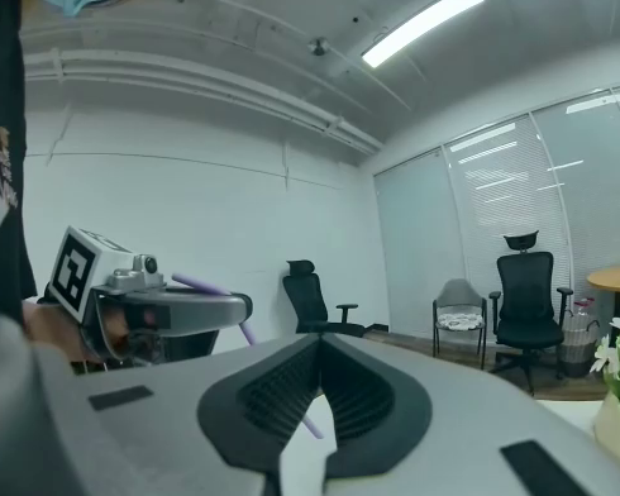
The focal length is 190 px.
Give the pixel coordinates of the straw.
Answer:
(206, 287)

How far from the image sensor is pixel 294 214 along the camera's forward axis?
2219 mm

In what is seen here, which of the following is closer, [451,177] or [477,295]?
[477,295]

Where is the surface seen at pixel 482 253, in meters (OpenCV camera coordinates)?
(1.829, 0.066, 1.574)

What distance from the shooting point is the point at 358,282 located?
2602mm

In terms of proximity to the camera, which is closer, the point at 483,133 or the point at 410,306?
the point at 483,133

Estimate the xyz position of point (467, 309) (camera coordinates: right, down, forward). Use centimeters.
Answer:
(175.2, 70.3, 168.5)

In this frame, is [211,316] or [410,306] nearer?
[211,316]

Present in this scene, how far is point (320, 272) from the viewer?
7.548 ft

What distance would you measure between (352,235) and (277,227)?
111.5 cm

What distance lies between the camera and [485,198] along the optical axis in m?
1.52

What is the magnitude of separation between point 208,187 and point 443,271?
2751 millimetres

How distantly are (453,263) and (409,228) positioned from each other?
73.4 cm

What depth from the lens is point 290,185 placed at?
7.343 feet

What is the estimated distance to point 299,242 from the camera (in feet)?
7.25

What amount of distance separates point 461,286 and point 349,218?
1.68 m

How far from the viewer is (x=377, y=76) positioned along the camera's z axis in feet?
6.62

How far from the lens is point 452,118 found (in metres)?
1.70
